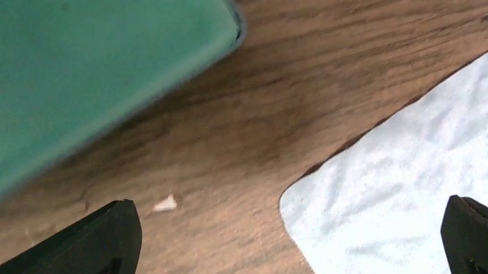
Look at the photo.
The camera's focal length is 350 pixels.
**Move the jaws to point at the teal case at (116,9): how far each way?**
6.2 cm to the left and 4.6 cm up.

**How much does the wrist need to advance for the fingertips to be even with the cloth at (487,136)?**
6.3 cm.

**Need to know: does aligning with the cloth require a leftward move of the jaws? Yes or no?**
No.

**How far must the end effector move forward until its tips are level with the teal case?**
5.3 cm.

